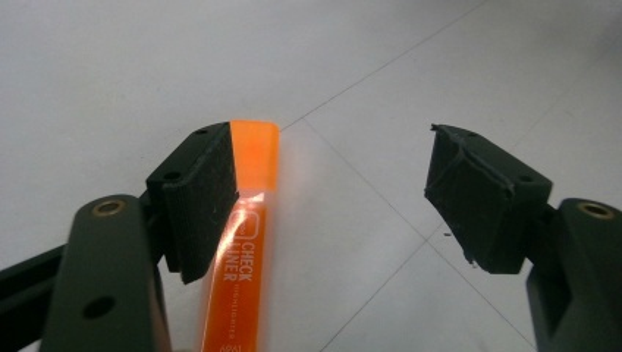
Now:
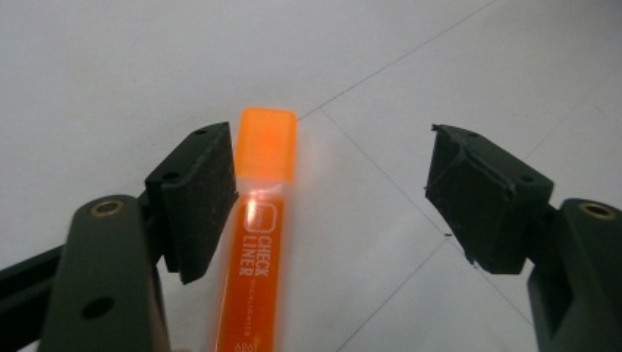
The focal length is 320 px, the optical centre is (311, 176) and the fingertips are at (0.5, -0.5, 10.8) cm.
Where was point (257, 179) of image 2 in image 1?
[241, 188]
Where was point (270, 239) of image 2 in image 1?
[253, 245]
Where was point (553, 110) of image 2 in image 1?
[526, 115]
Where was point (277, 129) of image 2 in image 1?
[261, 140]
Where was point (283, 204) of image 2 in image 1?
[266, 212]
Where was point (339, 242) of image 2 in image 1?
[322, 247]
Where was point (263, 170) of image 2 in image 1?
[246, 180]
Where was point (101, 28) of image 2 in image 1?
[92, 46]
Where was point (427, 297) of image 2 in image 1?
[407, 297]
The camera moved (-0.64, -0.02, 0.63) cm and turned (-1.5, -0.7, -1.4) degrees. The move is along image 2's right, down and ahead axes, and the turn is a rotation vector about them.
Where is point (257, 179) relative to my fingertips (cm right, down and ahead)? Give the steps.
Match in image 1: (241, 188)
Lens distortion: small
Without the rotation = (241, 188) rotated by (1.5, 0.7, 1.4) degrees = (245, 178)
Disparity in x = 245 − 257 = -12 px
Pixels from centre = 245 − 311 = -66 px
Depth = (focal length × move right − pixels from centre × move ahead) ÷ disparity = (320 × (-0.64) − (-66) × 0.63) ÷ (-12) = (-204.8 − (-41.58)) ÷ (-12) = -163.22 ÷ (-12) = 13.6 cm
Right of the camera = (x − centre x) × depth ÷ focal length = (257 − 311) × 13.6 ÷ 320 = -2.3 cm
Down from the camera = (y − centre y) × depth ÷ focal length = (179 − 176) × 13.6 ÷ 320 = 0.1 cm
Offset = (right, down, depth) − fingertips = (-2.3, 0.1, 13.6) − (0.5, -0.5, 10.8) = (-2.8, 0.6, 2.8) cm
Between the fingers? no
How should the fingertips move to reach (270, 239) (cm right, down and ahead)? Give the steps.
Match in image 1: (253, 245)
Lens distortion: small
Without the rotation = (253, 245) rotated by (1.5, 0.7, 1.4) degrees = (256, 235)
Disparity in x = 256 − 270 = -14 px
Pixels from centre = 256 − 311 = -55 px
Depth = (focal length × move right − pixels from centre × move ahead) ÷ disparity = (320 × (-0.64) − (-55) × 0.63) ÷ (-14) = (-204.8 − (-34.65)) ÷ (-14) = -170.15 ÷ (-14) = 12.2 cm
Right of the camera = (x − centre x) × depth ÷ focal length = (270 − 311) × 12.2 ÷ 320 = -1.6 cm
Down from the camera = (y − centre y) × depth ÷ focal length = (239 − 176) × 12.2 ÷ 320 = 2.4 cm
Offset = (right, down, depth) − fingertips = (-1.6, 2.4, 12.2) − (0.5, -0.5, 10.8) = (-2.1, 2.9, 1.4) cm
Between the fingers? no
